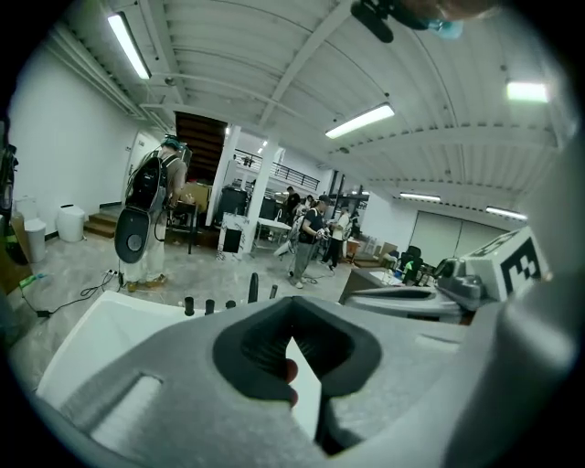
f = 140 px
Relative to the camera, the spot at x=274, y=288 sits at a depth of 0.67 m.
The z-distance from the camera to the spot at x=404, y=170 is 2.72 m.
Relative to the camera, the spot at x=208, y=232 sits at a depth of 2.61 m.
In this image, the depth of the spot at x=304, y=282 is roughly 2.44 m.
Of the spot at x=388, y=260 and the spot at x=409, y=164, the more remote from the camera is the spot at x=388, y=260.
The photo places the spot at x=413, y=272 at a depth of 2.36 m.
